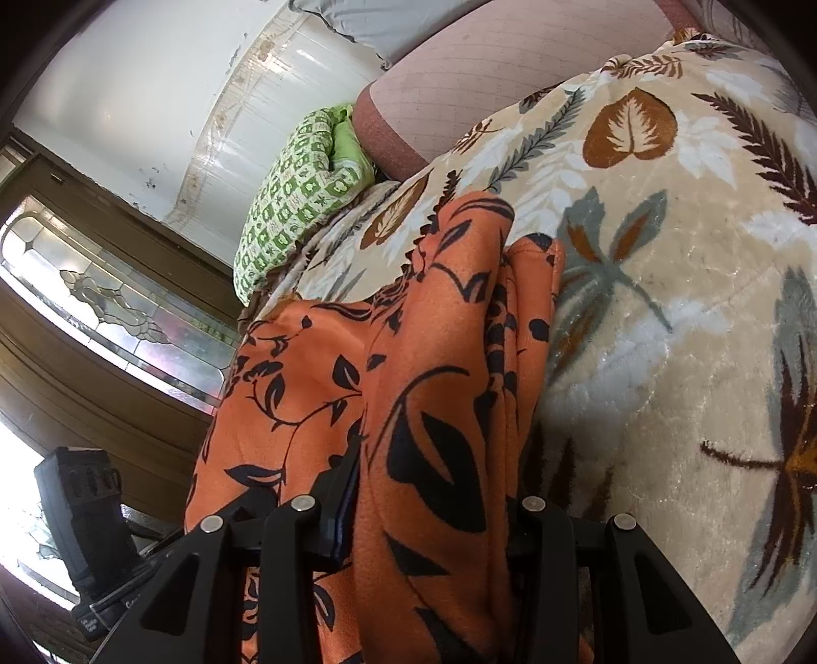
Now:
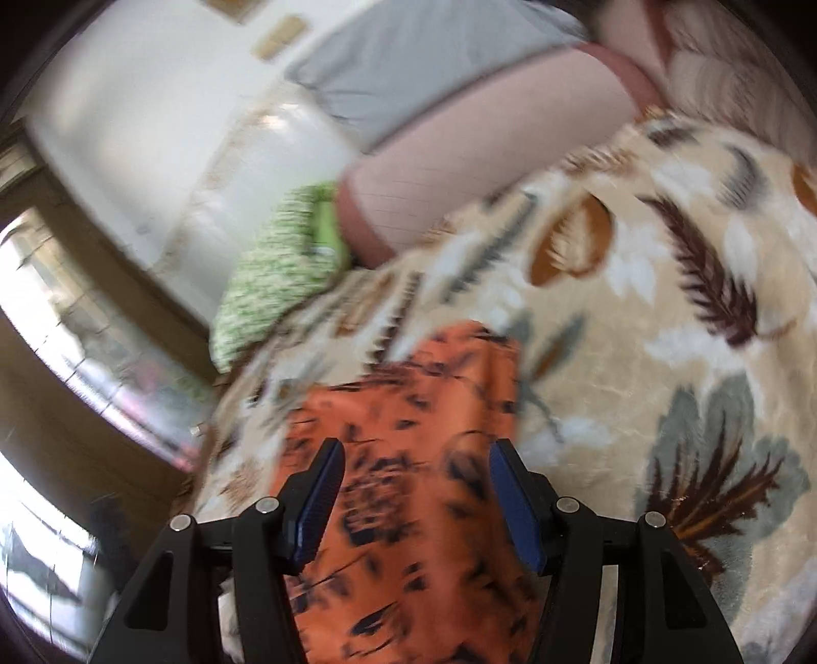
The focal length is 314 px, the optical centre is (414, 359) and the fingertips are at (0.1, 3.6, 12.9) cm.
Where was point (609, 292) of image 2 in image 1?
[684, 172]
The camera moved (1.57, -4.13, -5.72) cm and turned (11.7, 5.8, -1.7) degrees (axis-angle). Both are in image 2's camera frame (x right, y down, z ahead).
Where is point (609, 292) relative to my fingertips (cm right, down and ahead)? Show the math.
Same point in image 1: (684, 172)
Lens distortion: too large to triangulate
Depth ≈ 23.3 cm
Right of the camera ≈ 17.2 cm
Down from the camera ≈ -5.9 cm
From the fingertips = (right, down, depth) - fingertips = (17.2, -5.9, 23.3) - (0.1, 3.6, 12.9) = (17.1, -9.5, 10.4) cm
If I closed now, would that point be between the fingertips? no
